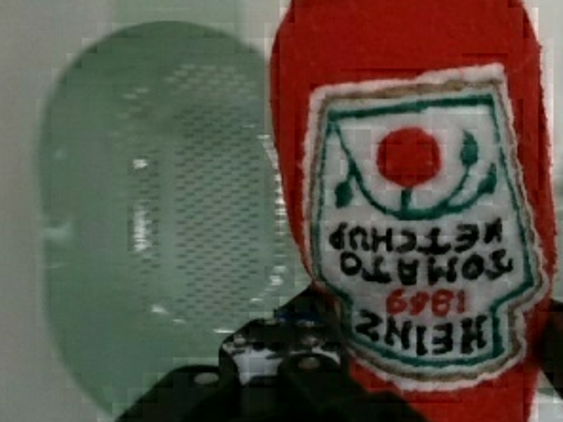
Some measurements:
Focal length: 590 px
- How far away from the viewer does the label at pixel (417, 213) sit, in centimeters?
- 11.9 centimeters.
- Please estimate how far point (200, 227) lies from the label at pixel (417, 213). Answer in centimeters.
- 28.4 centimeters.
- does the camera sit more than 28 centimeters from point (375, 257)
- No.
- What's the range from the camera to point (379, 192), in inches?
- 4.7 inches.
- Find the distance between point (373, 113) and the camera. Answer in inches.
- 4.6 inches.
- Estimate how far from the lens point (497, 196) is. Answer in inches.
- 4.6 inches.
